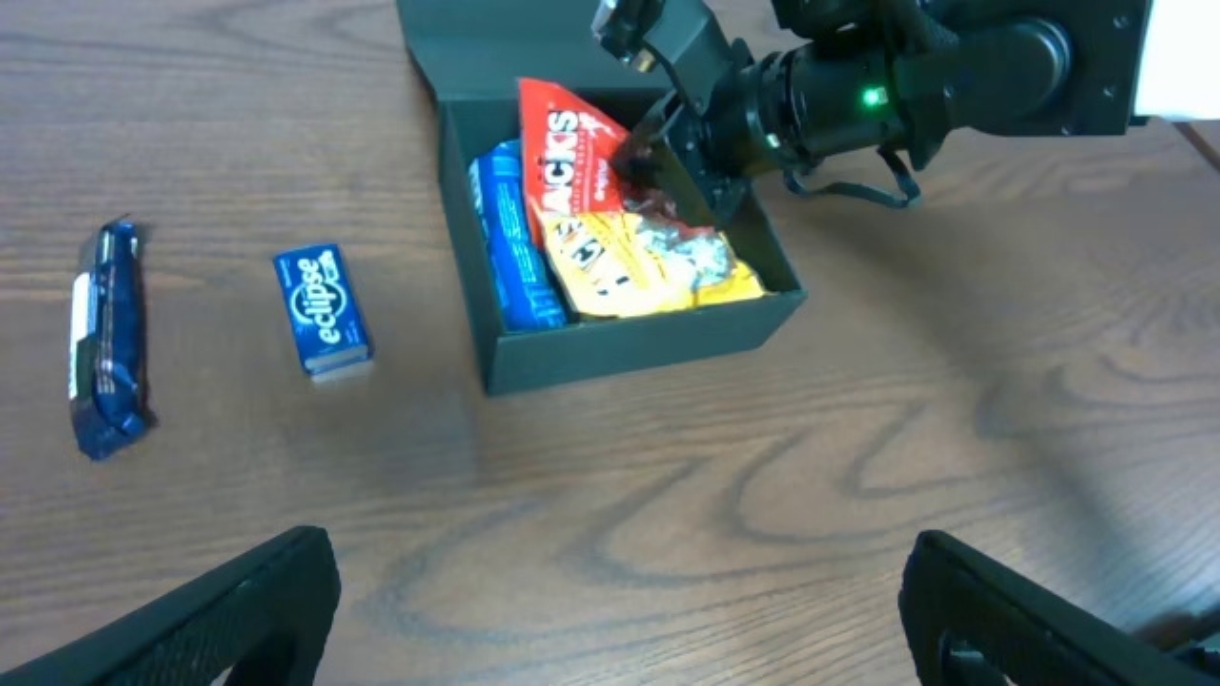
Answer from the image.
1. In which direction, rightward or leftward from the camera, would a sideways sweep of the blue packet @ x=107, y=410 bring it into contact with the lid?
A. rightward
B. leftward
A.
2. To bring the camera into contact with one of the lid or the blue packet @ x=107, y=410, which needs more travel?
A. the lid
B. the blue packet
A.
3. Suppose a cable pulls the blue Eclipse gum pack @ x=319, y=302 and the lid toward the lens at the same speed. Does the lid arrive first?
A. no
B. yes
A.
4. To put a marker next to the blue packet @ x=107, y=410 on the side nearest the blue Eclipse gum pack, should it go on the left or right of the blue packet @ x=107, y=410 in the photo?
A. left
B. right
B.
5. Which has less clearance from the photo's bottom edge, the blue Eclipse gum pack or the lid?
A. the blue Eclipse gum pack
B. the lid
A.
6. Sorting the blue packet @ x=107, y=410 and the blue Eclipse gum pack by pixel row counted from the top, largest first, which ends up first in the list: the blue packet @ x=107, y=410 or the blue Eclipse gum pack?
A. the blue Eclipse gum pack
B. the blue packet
B.
